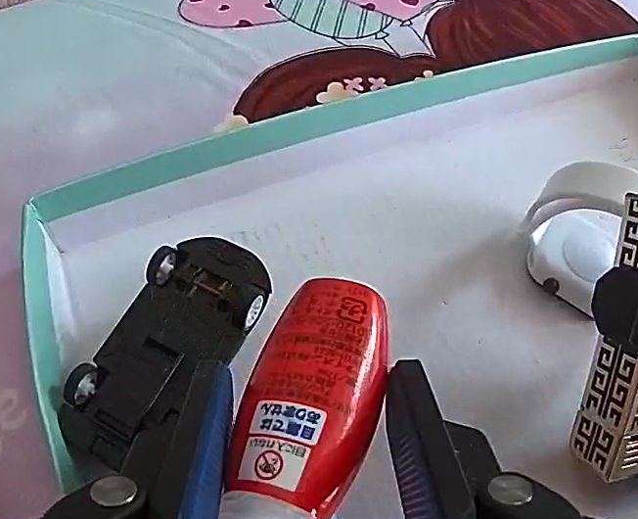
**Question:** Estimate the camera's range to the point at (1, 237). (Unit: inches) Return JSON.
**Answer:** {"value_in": 8.2}

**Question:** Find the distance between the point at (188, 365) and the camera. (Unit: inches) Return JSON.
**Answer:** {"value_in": 6.2}

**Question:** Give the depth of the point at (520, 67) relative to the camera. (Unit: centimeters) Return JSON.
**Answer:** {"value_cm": 22.8}

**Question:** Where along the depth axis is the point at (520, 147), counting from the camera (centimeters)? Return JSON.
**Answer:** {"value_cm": 23.7}

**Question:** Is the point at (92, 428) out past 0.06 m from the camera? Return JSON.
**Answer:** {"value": true}

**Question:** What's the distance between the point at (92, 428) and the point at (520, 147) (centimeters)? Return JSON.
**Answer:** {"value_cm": 19.2}

